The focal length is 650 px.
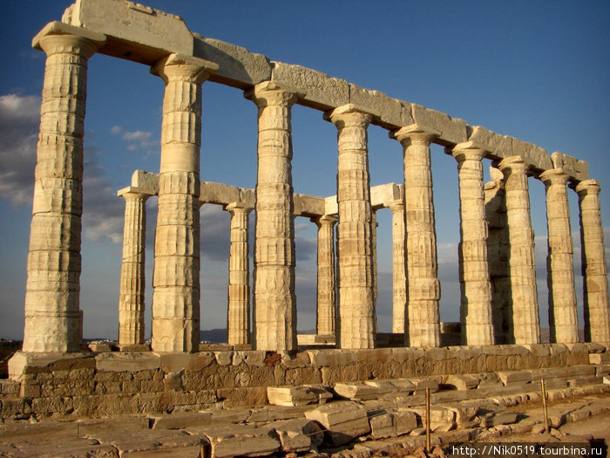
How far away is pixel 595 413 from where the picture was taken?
1719 centimetres

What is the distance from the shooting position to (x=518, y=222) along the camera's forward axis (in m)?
23.5

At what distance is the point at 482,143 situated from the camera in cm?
2267

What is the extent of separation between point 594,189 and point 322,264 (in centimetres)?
1203

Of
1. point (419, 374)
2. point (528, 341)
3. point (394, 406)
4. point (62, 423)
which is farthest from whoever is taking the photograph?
point (528, 341)

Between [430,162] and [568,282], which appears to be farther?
[568,282]

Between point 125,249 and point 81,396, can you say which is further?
point 125,249

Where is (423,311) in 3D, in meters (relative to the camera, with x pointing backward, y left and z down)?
(-19.52, -3.56, 2.48)

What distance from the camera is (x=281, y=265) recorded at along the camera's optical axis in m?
16.4

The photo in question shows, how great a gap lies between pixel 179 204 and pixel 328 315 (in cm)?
1571

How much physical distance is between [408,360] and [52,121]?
11.0m

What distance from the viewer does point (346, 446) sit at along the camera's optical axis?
40.2 ft

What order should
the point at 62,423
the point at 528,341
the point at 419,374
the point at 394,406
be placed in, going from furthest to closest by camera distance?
the point at 528,341 → the point at 419,374 → the point at 394,406 → the point at 62,423

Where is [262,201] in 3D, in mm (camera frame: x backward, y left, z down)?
(-16672, 1081, -713)

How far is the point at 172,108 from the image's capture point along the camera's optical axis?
15.1m

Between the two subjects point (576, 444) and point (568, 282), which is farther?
point (568, 282)

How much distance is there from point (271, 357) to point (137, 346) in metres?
7.64

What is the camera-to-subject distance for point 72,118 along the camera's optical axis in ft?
44.4

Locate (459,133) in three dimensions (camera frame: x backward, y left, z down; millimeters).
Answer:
(-21984, -5216, -3232)

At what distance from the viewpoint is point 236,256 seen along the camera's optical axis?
26.3 metres

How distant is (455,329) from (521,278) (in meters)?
5.74

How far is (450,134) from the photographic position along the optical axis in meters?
21.6

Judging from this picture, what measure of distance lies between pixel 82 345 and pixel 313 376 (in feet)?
30.5
